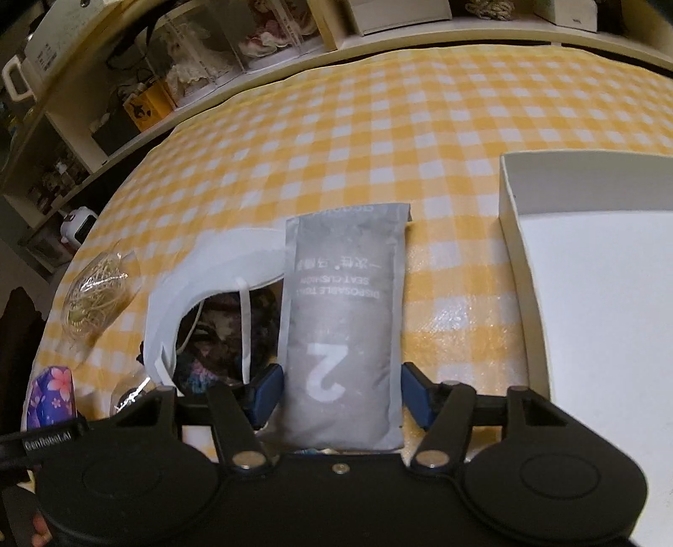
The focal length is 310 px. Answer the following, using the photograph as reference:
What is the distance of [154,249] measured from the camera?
278mm

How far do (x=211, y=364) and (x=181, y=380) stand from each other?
19mm

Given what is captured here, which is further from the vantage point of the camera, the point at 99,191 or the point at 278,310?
the point at 99,191

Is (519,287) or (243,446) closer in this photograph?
(243,446)

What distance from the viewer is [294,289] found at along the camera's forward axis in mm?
173

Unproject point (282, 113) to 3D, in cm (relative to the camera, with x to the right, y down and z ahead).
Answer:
(-7.6, -22.2, 34.0)

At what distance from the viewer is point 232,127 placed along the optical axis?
0.368m

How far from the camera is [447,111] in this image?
254mm

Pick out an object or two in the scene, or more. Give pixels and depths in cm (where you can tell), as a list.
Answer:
- white face mask [202, 273]
- open white box [511, 218]: 14.2 cm
- yellow checked counter [379, 126]: 26.9 cm
- grey pouch [343, 328]: 15.7 cm

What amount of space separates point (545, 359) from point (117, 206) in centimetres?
52.4

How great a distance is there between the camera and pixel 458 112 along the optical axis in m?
0.249

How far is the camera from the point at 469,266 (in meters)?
0.180

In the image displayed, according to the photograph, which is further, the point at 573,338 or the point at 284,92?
the point at 284,92

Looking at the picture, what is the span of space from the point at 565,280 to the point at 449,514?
0.161 metres

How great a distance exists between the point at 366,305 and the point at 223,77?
0.604 metres

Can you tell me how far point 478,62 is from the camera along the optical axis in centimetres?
28.8

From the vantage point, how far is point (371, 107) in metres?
0.290

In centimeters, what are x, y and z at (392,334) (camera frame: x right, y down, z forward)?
(2.5, 2.2, 16.2)
